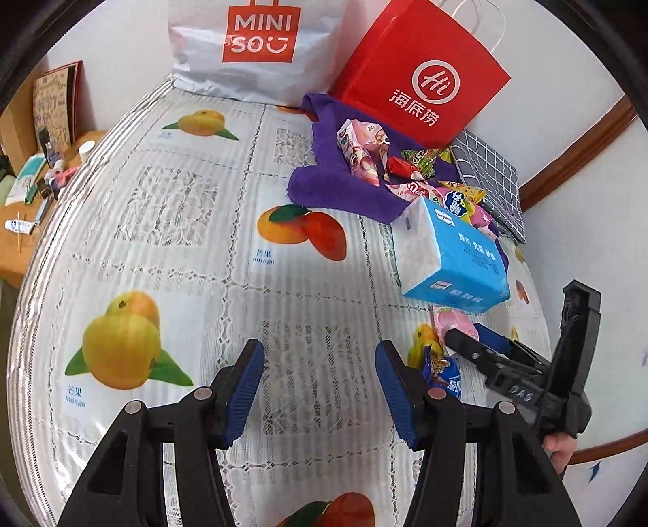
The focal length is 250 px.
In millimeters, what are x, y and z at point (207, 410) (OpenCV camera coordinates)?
(-36, 42, 68)

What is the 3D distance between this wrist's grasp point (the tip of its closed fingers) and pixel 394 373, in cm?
5.1

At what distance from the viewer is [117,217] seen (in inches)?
5.59

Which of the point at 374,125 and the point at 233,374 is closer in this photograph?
the point at 233,374

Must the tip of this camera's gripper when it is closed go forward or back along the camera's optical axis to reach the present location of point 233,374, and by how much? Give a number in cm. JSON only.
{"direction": "back", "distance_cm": 4.3}

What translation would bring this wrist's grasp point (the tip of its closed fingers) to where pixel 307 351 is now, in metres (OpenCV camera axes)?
(-0.008, 0.013, 0.037)

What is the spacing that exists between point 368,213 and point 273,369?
0.183m

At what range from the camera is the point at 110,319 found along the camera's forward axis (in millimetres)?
115

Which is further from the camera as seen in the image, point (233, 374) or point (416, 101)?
point (416, 101)

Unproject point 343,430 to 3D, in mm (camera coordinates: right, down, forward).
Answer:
(17, 103, 150)

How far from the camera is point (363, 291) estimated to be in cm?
21.4

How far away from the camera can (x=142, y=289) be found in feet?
0.440

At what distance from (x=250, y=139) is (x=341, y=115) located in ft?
0.534

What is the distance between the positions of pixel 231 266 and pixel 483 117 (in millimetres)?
640

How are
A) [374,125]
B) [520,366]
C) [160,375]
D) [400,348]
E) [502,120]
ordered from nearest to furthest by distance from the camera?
[160,375] < [520,366] < [400,348] < [374,125] < [502,120]

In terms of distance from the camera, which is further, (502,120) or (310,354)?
(502,120)

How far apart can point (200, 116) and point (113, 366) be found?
0.276 m

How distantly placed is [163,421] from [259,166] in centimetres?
23.2

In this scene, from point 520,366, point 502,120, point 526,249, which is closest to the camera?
point 520,366

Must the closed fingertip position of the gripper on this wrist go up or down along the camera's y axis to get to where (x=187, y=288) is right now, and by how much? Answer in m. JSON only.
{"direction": "up", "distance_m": 0.030}

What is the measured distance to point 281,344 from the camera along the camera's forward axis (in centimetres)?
16.2

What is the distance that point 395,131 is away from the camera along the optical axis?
1.161 feet

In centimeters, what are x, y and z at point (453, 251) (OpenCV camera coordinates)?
(12.3, -2.8, 20.3)

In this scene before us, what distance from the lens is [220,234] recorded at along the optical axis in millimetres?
177

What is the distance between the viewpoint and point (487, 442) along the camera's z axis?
56mm

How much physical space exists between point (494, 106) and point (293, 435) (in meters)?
0.705

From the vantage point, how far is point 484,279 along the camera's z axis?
0.215m
